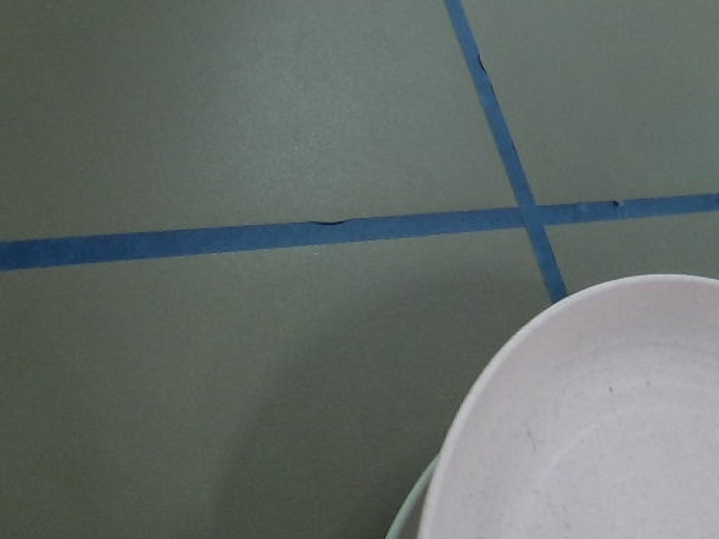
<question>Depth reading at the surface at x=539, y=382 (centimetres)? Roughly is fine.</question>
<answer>21 cm.</answer>
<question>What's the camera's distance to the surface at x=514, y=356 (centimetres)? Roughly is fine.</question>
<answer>19 cm.</answer>
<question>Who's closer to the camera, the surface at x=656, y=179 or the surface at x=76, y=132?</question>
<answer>The surface at x=76, y=132.</answer>
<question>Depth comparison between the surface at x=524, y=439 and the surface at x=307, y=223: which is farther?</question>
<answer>The surface at x=307, y=223.</answer>
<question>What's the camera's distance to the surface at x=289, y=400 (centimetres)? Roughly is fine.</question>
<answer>22 cm.</answer>
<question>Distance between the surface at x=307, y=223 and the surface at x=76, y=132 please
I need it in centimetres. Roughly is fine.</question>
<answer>9 cm.</answer>
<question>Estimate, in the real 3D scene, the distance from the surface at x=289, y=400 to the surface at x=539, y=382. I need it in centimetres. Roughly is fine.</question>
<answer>8 cm.</answer>
